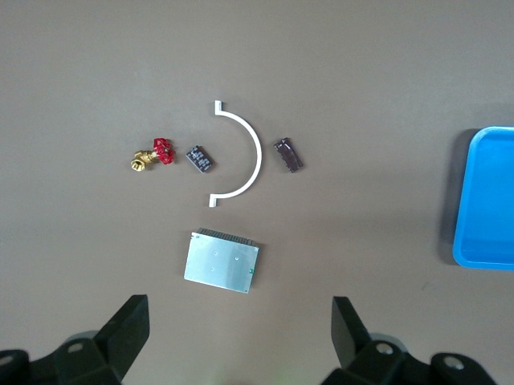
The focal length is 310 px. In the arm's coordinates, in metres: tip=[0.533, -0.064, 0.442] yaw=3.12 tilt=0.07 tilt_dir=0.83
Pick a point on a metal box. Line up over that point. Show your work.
Metal box: pixel (222, 258)
Where the gripper would land: (265, 195)
Error right in the image ≈ -0.083 m
Error up in the image ≈ -0.117 m
Image right, in the arm's axes = (cos(yaw), sin(yaw)) = (cos(3.12), sin(3.12)) = (-1.000, 0.022)
Image up, in the arm's axes = (-sin(yaw), cos(yaw)) = (-0.022, -1.000)
Move = error right × image right + error up × image up = -0.083 × (-1.000, 0.022) + (-0.117) × (-0.022, -1.000) = (0.086, 0.115) m
New position = tip + move = (0.533, -0.064) + (0.086, 0.115) = (0.619, 0.051) m
Distance to move = √(0.086² + 0.115²) = 0.144 m
Lined up before the move (within 0.02 m)? 0.144 ≥ 0.02, so no
